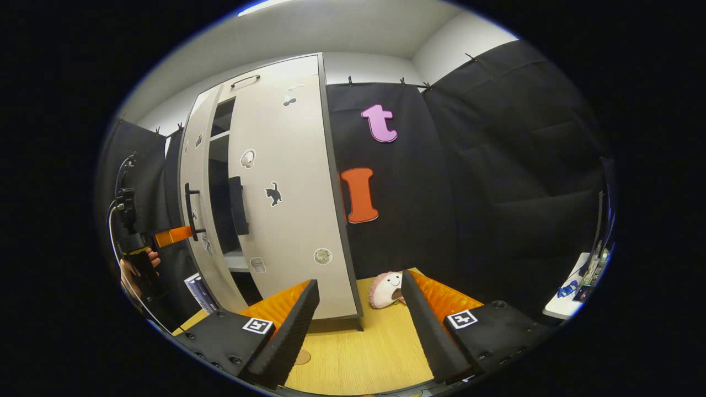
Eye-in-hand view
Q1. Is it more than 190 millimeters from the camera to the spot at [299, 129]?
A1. Yes

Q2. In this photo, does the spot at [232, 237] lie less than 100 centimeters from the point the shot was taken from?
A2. Yes

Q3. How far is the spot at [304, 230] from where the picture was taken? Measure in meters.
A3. 0.386 meters

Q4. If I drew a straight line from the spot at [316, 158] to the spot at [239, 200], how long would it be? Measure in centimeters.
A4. 22.1 centimeters

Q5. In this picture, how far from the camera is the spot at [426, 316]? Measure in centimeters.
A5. 7.5 centimeters

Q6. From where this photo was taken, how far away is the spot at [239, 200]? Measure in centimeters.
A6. 36.4 centimeters

